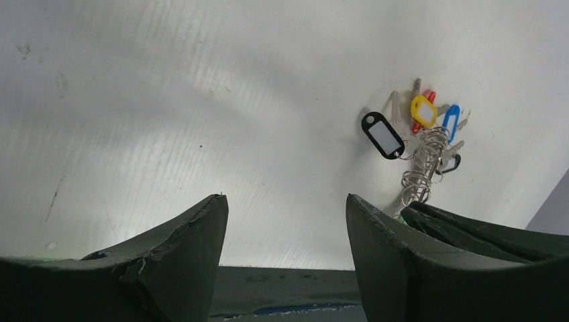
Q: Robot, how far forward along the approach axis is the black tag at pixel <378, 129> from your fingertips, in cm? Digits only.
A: 12.1
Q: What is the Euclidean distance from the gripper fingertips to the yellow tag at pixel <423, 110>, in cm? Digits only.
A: 21.0
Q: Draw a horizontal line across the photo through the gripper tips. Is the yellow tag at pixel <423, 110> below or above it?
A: above
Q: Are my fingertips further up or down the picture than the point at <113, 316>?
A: up
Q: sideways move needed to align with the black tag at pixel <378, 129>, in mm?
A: 86 right
